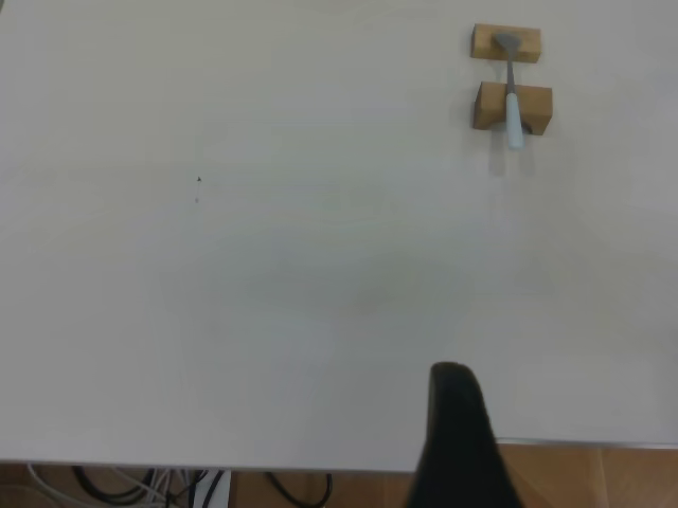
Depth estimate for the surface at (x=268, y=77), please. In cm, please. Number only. 60.2
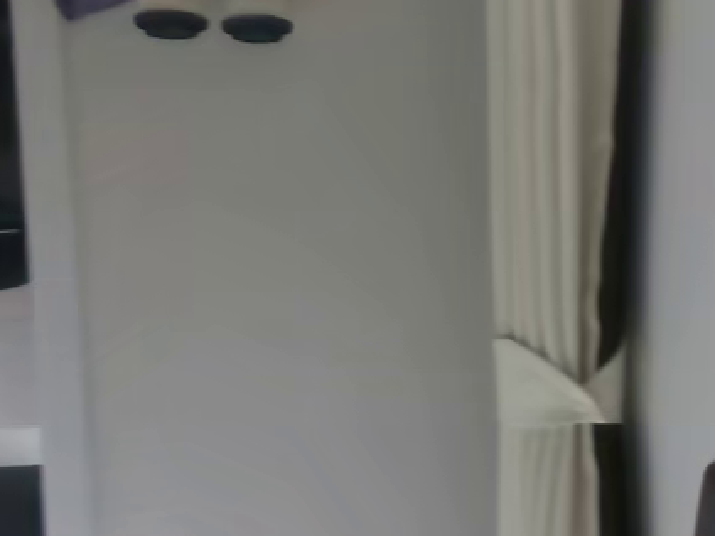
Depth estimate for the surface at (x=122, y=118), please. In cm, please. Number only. 160.4
